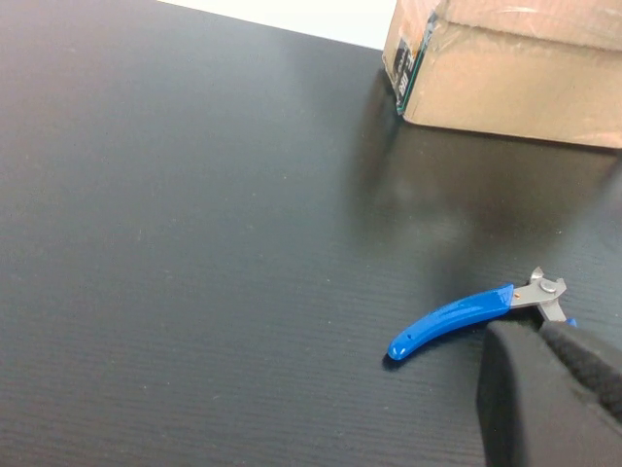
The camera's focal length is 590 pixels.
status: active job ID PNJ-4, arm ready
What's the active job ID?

PNJ-4

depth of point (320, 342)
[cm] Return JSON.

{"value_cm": 26.6}

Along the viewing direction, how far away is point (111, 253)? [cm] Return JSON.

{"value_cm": 28.3}

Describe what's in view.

A dark tabletop with a blue-handled cutting tool near the lower right, a taped cardboard box at the top right, and part of a dark gripper at the bottom right edge.

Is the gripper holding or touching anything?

Can't tell, part of it is hidden

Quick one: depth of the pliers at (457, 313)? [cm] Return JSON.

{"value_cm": 27.4}

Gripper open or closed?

I can't tell for sure, since only part of it shows at the edge of the frame.

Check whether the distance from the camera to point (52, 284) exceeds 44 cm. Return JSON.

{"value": false}

